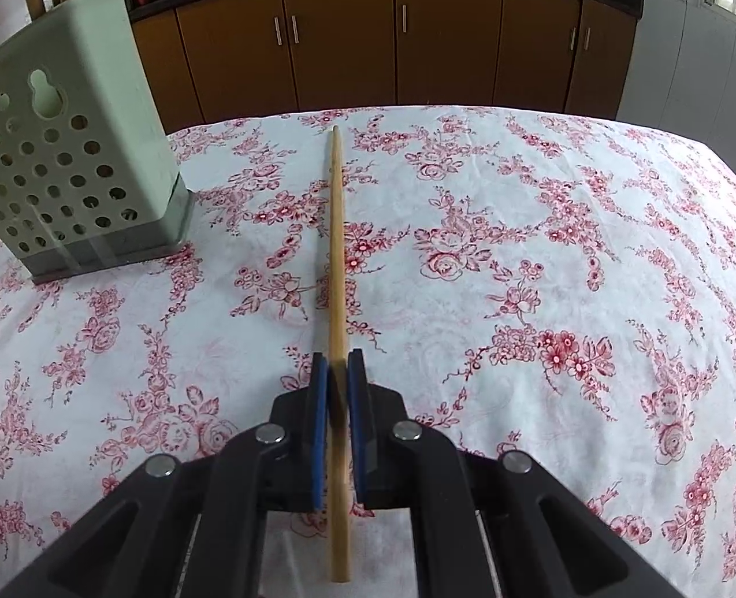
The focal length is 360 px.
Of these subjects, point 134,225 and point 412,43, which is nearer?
point 134,225

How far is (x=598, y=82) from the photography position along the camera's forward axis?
1131 mm

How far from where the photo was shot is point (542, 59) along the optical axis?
41.75 inches

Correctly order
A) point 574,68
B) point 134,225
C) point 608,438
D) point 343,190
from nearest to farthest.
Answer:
point 608,438
point 134,225
point 343,190
point 574,68

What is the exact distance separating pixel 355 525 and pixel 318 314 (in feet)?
0.279

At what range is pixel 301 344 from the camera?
0.138 m

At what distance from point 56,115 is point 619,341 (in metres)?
0.268

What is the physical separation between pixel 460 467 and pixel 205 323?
0.122 meters

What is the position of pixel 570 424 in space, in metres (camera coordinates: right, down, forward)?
(0.078, 0.049, 0.114)

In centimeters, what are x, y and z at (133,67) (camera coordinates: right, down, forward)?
(-10.8, -10.7, 11.2)

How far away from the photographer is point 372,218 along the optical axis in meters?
0.182

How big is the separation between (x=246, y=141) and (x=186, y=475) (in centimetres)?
24.2

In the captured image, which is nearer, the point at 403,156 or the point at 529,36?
the point at 403,156

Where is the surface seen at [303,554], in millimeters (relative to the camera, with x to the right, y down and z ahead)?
(-18, 82, 91)

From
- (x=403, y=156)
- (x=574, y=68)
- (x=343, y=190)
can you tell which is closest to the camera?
(x=343, y=190)

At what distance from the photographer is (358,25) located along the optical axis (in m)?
0.940

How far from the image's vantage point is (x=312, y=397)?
3.48 inches

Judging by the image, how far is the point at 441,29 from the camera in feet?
3.193

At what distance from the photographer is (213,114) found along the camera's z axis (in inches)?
43.98

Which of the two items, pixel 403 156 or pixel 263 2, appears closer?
pixel 403 156

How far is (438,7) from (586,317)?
1.266 metres

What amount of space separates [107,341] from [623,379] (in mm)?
236

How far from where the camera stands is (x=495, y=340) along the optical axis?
138mm
